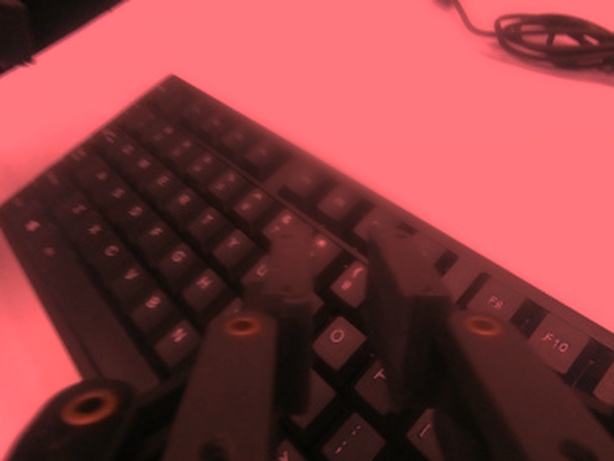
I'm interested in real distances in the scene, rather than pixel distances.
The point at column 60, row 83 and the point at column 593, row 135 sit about 34 centimetres from each other.
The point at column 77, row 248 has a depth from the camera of 19 centimetres.
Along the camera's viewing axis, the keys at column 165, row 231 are 18 centimetres out.
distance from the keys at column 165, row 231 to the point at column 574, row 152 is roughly 18 centimetres
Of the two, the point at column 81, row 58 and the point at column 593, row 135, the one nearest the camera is the point at column 593, row 135.
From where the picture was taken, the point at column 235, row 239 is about 17 centimetres away.
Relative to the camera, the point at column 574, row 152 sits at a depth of 18 centimetres.
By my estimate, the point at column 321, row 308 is 14 centimetres from the camera.
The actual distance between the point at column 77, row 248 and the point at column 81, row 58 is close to 21 centimetres.
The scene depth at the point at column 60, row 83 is 31 centimetres.
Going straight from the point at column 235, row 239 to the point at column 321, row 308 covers 5 centimetres.
